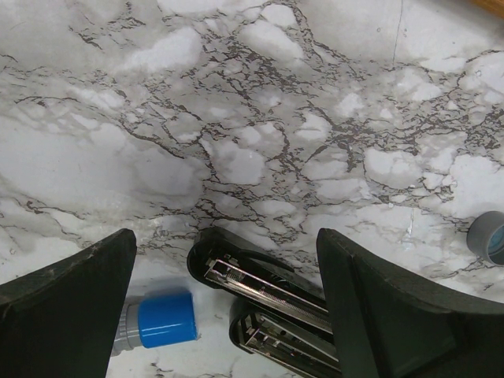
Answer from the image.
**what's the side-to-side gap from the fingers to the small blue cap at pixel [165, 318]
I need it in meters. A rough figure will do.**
Left: 0.04 m

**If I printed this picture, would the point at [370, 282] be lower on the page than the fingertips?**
Yes

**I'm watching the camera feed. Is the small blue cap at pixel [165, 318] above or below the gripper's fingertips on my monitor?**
Below

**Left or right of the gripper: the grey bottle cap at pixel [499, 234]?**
Right

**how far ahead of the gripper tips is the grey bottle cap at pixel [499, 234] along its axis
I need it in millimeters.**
42 mm

